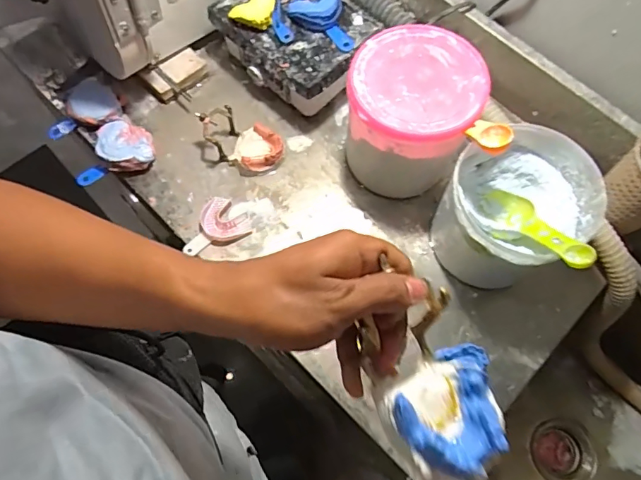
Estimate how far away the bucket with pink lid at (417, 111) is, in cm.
61.2
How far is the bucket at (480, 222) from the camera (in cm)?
57.5
